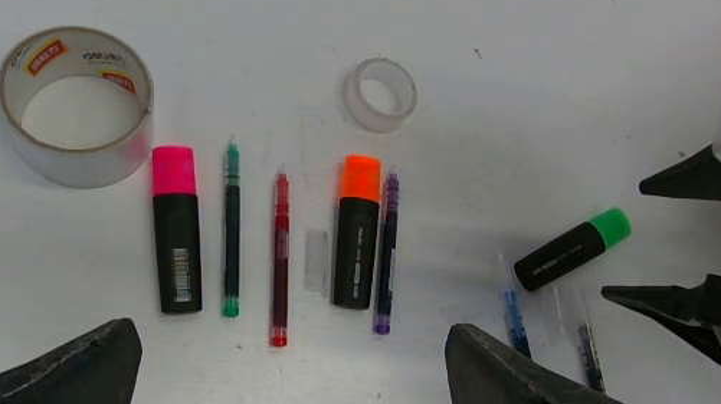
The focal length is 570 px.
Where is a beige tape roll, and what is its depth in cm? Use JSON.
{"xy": [56, 53], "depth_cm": 33.9}
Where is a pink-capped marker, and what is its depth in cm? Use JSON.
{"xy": [174, 202], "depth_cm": 34.3}
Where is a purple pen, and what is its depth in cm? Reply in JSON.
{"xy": [389, 226], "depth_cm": 38.7}
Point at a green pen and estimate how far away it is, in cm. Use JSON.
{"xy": [232, 176], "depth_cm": 36.8}
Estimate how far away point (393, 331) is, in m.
0.375
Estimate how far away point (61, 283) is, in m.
0.330
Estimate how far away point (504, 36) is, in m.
0.472
